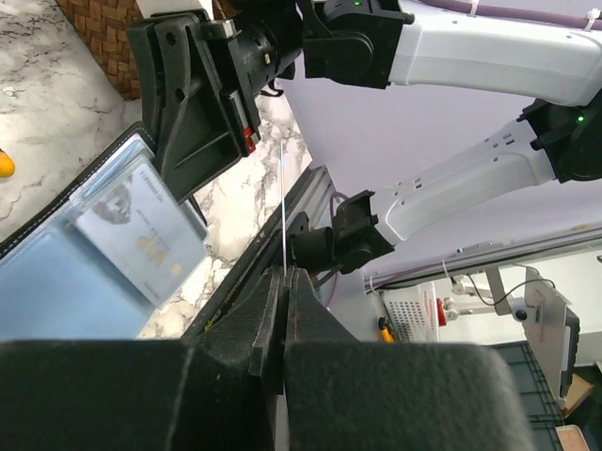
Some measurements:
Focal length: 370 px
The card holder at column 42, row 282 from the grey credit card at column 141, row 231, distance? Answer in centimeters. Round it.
I'd say 6 centimeters.

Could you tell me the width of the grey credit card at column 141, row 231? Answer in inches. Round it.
Just about 2 inches.

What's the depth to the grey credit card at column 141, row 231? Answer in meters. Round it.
Its depth is about 0.22 meters.

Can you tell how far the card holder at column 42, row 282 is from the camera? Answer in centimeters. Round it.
I'd estimate 19 centimeters.

